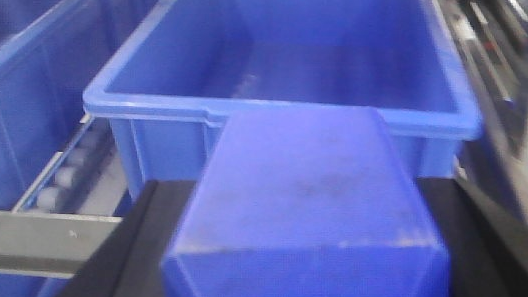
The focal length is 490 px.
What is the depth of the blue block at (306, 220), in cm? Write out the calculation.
Real size ~ 3.7 cm
Opposite edges: (180, 220), (432, 220)
Apparent size = 432 - 180 = 252 px
Distance from the camera = focal length * real size / apparent size = 490 * 3.7 / 252 = 7.2 cm
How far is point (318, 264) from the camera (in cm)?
6.6
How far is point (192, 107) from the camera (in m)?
0.420
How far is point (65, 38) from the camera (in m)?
0.615
